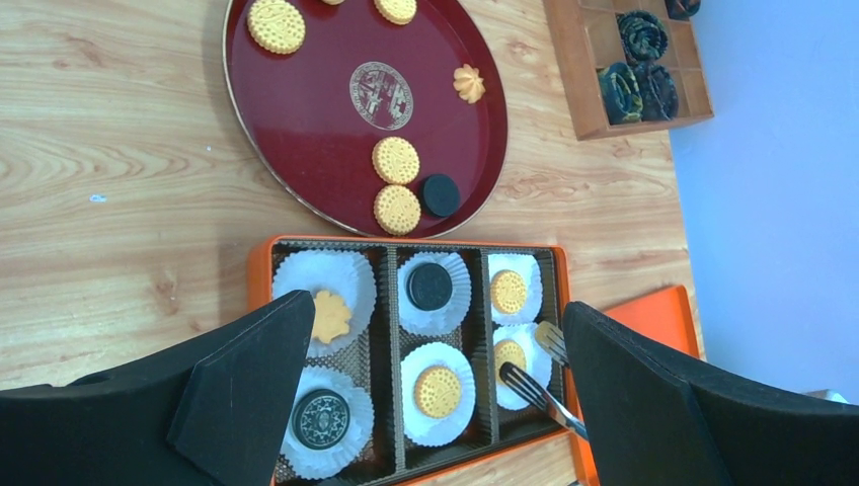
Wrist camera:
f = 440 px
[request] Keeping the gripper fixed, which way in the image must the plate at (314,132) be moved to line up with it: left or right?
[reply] right
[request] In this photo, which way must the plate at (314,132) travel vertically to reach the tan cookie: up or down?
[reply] down
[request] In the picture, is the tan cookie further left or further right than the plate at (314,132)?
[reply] right
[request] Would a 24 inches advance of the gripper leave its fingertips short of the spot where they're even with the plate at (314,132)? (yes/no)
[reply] no
